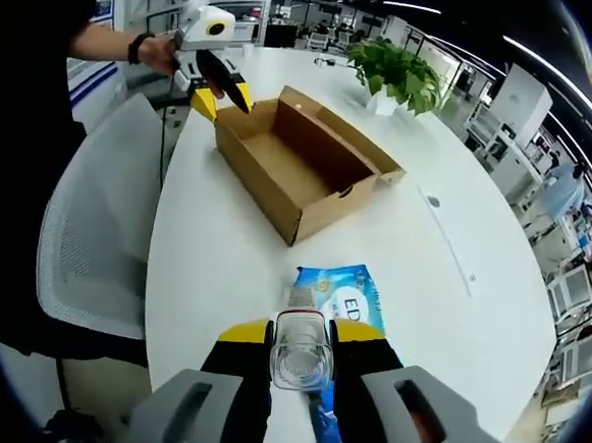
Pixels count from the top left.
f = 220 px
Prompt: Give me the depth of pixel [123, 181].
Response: 278 mm

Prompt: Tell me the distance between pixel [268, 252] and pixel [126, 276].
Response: 225 mm

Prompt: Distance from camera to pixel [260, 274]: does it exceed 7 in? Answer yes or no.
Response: yes

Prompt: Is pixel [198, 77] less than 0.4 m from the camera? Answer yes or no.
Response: yes

